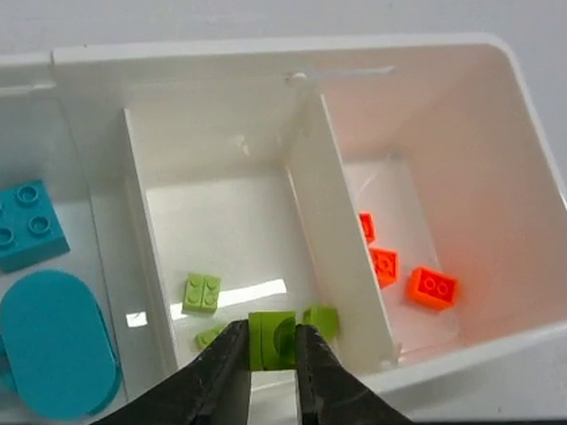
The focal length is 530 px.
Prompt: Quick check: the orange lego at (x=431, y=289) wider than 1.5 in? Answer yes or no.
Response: No

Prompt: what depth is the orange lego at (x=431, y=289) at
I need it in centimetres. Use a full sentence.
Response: The distance from the camera to the orange lego at (x=431, y=289) is 29.0 cm.

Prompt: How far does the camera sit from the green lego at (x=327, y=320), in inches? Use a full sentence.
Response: The green lego at (x=327, y=320) appears at a camera distance of 10.4 in.

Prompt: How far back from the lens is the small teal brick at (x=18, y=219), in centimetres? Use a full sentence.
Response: In camera coordinates, the small teal brick at (x=18, y=219) has a depth of 23.7 cm.

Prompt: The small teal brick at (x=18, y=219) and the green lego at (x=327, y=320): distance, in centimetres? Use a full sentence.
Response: The small teal brick at (x=18, y=219) and the green lego at (x=327, y=320) sit about 15.1 cm from each other.

